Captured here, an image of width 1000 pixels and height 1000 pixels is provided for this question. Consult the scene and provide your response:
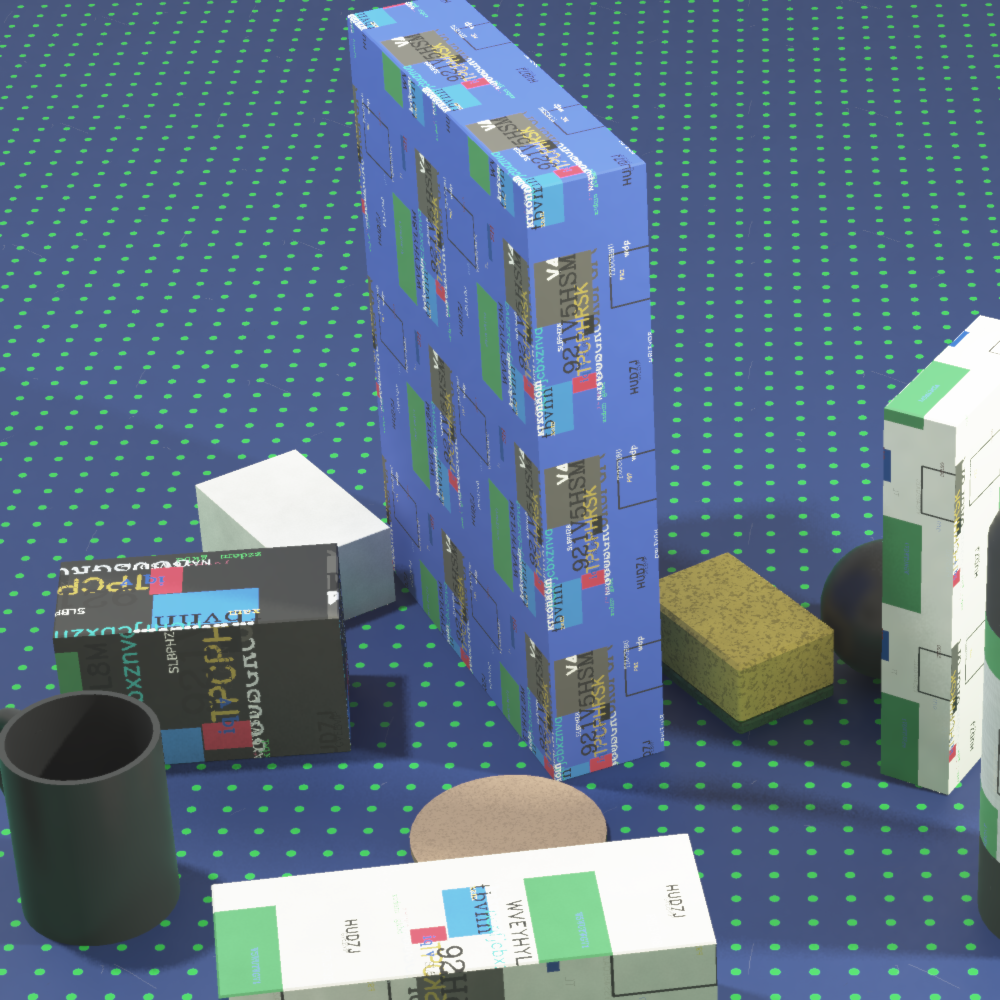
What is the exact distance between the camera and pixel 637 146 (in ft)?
6.997

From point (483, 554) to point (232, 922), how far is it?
275mm

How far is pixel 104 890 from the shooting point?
4.819ft

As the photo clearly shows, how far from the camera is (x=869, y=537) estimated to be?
1.733 m

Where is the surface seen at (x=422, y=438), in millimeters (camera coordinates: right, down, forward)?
(-37, -29, 1627)

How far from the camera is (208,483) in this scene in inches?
67.96

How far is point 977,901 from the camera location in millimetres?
1479

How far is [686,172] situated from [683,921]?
828 millimetres

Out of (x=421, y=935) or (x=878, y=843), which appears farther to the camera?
(x=878, y=843)

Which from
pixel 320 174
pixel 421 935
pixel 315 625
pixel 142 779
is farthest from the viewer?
pixel 320 174

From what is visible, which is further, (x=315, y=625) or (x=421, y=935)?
(x=315, y=625)

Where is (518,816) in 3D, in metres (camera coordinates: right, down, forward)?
(0.008, 0.142, 1.541)

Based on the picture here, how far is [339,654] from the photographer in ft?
5.144

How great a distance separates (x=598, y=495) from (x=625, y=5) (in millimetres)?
886

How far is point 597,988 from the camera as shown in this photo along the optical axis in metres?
1.351

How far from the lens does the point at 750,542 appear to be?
1.735 meters

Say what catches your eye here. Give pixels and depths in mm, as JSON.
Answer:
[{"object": "box", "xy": [513, 376], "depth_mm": 1482}, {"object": "block", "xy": [300, 517], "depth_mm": 1694}]

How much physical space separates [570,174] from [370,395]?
479mm
